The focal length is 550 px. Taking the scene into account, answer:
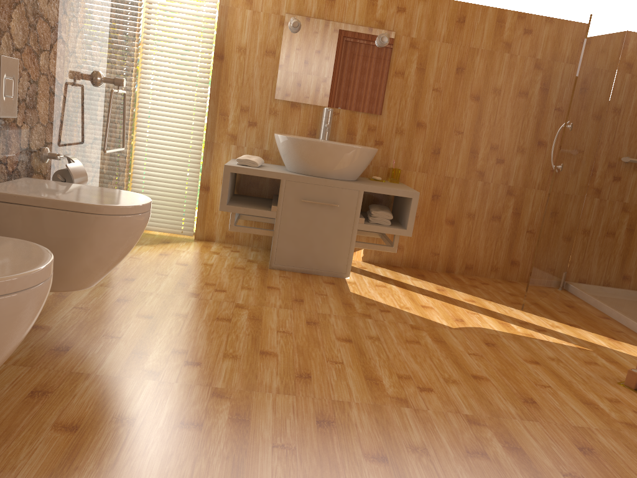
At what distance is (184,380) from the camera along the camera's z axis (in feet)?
5.87

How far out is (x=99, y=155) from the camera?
2926mm

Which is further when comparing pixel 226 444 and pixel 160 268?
pixel 160 268

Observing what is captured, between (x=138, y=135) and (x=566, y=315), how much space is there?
284cm

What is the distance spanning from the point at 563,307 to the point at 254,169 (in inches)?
80.9

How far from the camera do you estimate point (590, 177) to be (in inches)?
148

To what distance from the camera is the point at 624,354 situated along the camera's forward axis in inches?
106

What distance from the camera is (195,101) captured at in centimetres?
365

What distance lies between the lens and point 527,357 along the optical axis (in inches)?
96.7

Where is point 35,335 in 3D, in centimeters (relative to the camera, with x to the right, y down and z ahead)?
(-100, 34, 195)

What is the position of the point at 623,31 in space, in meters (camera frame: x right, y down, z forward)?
(1.91, -1.30, 3.45)

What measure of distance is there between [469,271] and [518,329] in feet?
3.46

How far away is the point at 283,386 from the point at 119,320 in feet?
2.52

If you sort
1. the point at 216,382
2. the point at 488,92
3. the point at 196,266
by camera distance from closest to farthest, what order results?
the point at 216,382 < the point at 196,266 < the point at 488,92

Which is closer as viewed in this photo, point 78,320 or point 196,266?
point 78,320

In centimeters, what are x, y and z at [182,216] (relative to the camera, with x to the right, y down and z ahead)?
(-90, -15, 365)

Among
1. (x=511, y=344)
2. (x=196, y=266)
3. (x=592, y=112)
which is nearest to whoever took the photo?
(x=511, y=344)

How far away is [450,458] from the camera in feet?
5.17

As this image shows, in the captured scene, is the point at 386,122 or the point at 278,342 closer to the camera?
the point at 278,342

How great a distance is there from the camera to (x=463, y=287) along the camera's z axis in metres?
3.51

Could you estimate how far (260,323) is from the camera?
2375mm

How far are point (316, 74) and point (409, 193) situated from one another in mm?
994

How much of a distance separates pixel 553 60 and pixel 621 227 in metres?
1.26
